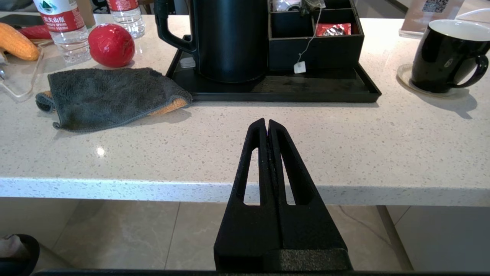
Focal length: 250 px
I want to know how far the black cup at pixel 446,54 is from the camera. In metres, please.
In this image, the depth of the black cup at pixel 446,54 is roughly 0.379 m.
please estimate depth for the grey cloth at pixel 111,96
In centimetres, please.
Relative to the camera, the grey cloth at pixel 111,96 sits at a depth of 36.3 cm.
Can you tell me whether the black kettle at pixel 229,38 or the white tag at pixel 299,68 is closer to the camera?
In the depth comparison of the black kettle at pixel 229,38 and the white tag at pixel 299,68, the closer one is the black kettle.
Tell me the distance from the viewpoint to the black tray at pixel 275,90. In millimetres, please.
The black tray at pixel 275,90 has a depth from the camera of 412 mm.
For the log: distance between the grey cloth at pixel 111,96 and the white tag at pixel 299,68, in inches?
Straight-line distance, the grey cloth at pixel 111,96 to the white tag at pixel 299,68: 12.5 in.
